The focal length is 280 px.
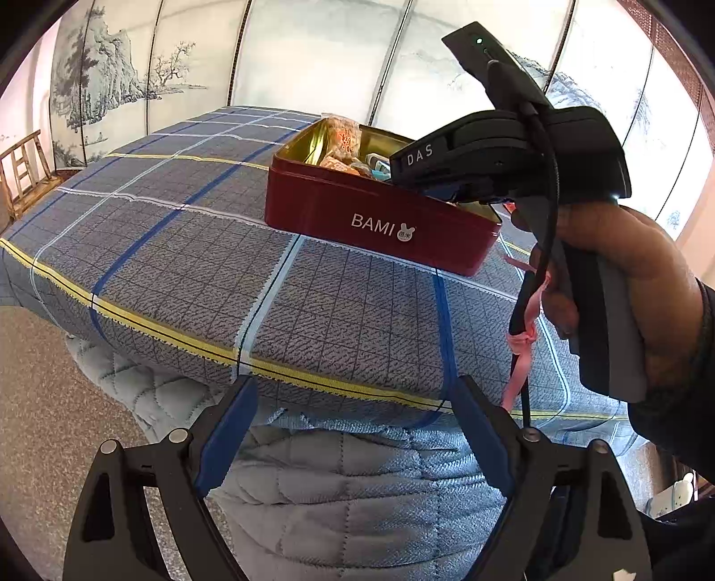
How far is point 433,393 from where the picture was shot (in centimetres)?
13.2

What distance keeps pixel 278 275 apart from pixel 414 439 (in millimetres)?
138

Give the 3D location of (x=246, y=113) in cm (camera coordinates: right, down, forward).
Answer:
(-25.6, -44.6, 49.5)

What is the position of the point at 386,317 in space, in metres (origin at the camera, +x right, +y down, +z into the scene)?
(0.017, 0.007, 0.156)

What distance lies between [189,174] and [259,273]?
0.174 metres

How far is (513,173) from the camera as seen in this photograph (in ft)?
0.323

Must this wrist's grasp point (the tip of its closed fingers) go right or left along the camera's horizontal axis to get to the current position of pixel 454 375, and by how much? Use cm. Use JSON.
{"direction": "right", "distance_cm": 5.3}

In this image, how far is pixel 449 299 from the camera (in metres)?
0.182

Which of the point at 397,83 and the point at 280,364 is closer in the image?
the point at 280,364

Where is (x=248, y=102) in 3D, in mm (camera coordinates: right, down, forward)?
(-364, -680, 694)

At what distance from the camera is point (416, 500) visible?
0.136 m

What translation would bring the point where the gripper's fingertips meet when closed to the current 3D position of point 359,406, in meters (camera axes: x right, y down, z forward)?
(0.002, 0.019, 0.006)

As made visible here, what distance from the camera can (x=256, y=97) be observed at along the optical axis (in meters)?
0.683

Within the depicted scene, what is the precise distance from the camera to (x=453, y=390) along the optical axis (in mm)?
107

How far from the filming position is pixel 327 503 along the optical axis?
0.455 feet

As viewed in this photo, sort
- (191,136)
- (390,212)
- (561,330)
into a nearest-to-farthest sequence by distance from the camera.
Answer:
(561,330), (390,212), (191,136)

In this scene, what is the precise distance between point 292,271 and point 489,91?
0.148 m

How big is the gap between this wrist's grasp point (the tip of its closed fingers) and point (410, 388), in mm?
28

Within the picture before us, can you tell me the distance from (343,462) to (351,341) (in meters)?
0.092

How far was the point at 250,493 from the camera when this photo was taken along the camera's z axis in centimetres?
16.7

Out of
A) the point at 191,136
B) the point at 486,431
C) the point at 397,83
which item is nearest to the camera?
the point at 486,431

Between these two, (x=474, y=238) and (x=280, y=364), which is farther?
(x=474, y=238)

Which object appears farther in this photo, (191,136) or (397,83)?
(397,83)

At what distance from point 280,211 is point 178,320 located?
10.2 centimetres

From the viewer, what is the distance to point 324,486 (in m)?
0.147

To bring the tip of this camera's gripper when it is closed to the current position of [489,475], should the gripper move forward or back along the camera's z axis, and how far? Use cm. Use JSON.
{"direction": "back", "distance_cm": 6.5}

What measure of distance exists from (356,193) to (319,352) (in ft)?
0.336
